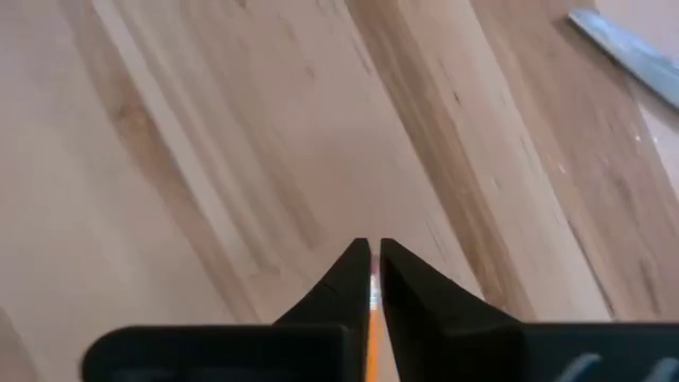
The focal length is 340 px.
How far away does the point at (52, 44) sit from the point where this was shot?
The camera is 12.8 cm from the point at (52, 44).
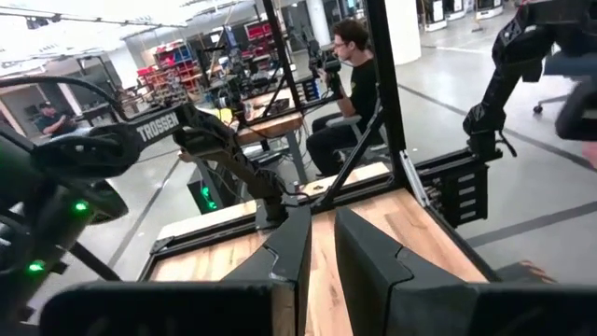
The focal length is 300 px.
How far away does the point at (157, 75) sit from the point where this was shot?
The camera is 519.9 cm from the point at (157, 75).
